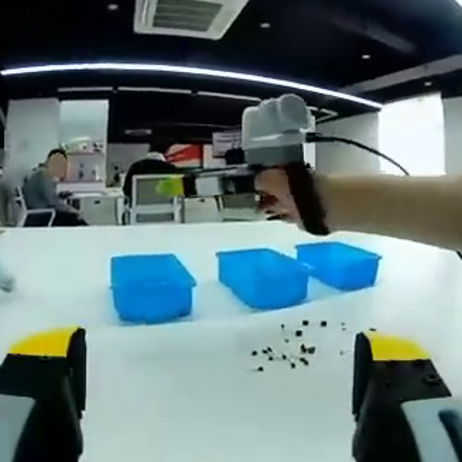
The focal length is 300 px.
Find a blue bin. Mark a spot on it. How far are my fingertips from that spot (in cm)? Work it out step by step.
Where the fingertips would meet: pixel (205, 312), depth ≈ 12.4 cm
Blue bin: pixel (151, 298), depth ≈ 39.0 cm
Forward = object depth − fingertip depth = 39.0 − 12.4 = 26.6 cm
Right of the fingertips ≈ -8.0 cm
Down from the fingertips ≈ 8.9 cm
Total distance = √(forward² + right² + down²) = √(26.6² + (-8.0)² + 8.9²) = 29.2 cm
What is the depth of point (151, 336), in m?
0.342
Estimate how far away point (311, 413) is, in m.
0.199
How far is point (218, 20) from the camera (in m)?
2.449
